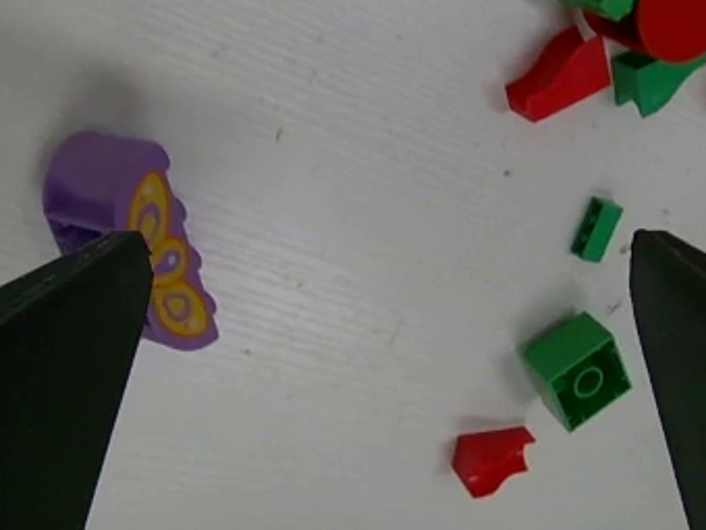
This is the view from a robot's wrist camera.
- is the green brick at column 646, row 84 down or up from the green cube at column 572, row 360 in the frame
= up
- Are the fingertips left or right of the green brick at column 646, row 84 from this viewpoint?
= left
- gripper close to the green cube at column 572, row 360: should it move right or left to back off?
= left
